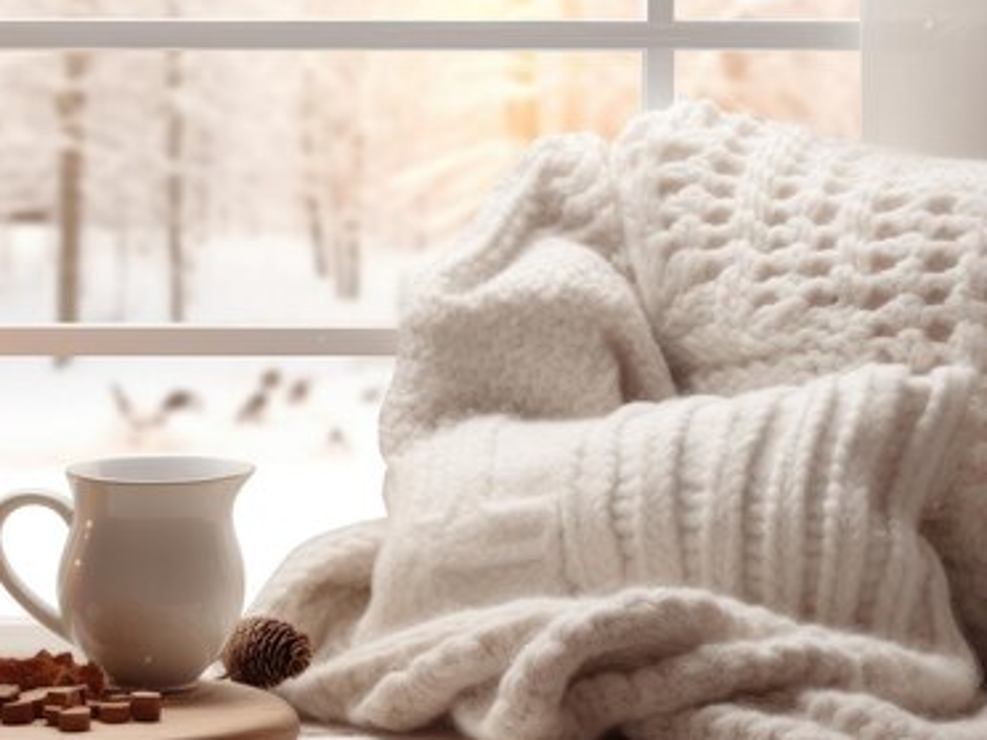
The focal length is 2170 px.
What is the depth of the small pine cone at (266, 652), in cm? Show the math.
Edge pixels: (222, 652), (313, 652)
True size ≈ 6.5 cm
Apparent size = 313 - 222 = 91 px
Depth = focal length * true size / apparent size = 2170 * 6.5 / 91 = 155.0 cm
